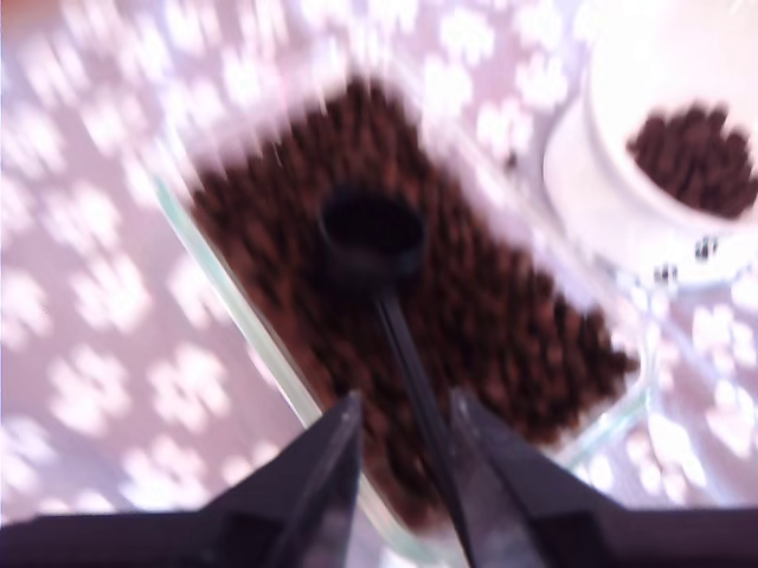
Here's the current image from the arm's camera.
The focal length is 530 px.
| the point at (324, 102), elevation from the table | 5.1 cm |
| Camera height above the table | 23.8 cm |
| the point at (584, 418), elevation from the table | 5.4 cm |
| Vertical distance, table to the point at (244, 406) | 0.0 cm |
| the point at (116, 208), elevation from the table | 0.0 cm |
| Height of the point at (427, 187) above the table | 4.4 cm |
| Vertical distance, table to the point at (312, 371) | 4.1 cm |
